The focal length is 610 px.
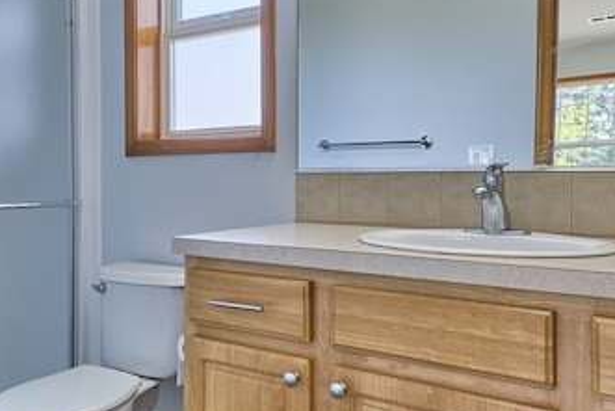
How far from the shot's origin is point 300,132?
1.94 meters

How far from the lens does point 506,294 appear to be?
1.08 m

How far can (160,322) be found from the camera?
6.59ft

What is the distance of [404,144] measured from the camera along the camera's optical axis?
1799 mm

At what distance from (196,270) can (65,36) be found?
1482mm

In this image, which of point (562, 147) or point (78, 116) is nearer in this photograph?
point (562, 147)

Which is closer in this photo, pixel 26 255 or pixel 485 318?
pixel 485 318

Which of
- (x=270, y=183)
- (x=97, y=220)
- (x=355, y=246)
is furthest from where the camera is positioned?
(x=97, y=220)

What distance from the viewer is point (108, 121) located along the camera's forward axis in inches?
93.9

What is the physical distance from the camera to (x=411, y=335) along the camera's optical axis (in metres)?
1.17

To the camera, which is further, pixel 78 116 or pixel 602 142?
pixel 78 116

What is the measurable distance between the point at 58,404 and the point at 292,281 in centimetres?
85

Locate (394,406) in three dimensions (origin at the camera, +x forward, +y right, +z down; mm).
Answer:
(1189, 165, 385)

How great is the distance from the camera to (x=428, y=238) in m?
1.57

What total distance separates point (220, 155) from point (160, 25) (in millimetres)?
628

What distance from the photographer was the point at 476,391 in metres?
1.11

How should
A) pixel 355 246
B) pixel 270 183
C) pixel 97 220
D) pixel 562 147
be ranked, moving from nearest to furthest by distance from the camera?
pixel 355 246, pixel 562 147, pixel 270 183, pixel 97 220

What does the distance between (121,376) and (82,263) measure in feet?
2.23

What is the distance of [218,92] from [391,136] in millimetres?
735

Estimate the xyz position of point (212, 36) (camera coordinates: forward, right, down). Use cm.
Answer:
(223, -35, -62)

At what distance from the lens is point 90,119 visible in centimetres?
242

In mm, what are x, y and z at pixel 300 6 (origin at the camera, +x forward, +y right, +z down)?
(1919, -27, -621)

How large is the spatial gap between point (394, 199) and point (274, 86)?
1.80ft
